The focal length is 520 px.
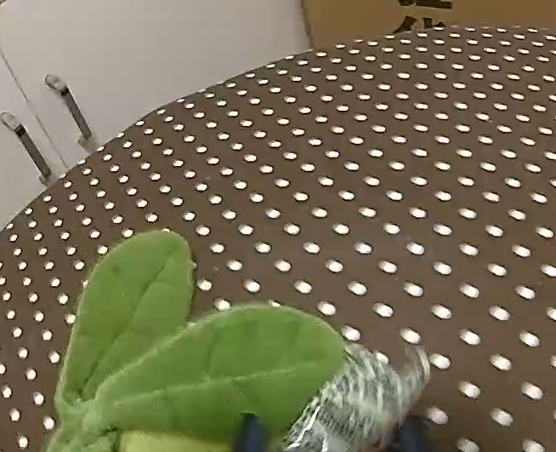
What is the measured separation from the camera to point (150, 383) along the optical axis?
0.123 m

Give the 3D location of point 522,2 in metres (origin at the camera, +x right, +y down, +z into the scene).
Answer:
(0.328, -0.324, 0.631)

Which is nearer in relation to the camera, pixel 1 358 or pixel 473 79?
pixel 1 358

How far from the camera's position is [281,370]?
0.127 metres

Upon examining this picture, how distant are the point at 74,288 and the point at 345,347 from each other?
0.365ft

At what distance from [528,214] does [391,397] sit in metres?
0.086

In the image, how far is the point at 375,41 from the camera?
258 millimetres

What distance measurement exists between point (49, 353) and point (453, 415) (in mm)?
135

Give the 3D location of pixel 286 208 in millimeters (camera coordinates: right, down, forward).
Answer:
(3, -6, 188)

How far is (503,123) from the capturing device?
0.640 ft

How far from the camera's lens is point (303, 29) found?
90.1 cm

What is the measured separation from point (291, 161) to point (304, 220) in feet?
0.112

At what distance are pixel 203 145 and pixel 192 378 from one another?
0.127 meters

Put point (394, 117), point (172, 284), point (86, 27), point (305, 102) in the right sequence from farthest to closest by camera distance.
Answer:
point (86, 27) → point (305, 102) → point (394, 117) → point (172, 284)

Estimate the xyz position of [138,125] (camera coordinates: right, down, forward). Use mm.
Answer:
(-71, -52, 256)

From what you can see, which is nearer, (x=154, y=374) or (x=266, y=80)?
(x=154, y=374)

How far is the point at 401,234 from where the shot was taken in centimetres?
16.7

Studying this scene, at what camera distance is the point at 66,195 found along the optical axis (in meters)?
0.233

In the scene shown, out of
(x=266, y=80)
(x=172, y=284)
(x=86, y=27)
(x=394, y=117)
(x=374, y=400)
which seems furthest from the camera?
(x=86, y=27)

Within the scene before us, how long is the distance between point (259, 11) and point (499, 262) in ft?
2.459

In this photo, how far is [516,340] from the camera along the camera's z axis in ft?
0.431

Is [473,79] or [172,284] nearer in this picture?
[172,284]

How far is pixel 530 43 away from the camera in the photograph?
0.234 m
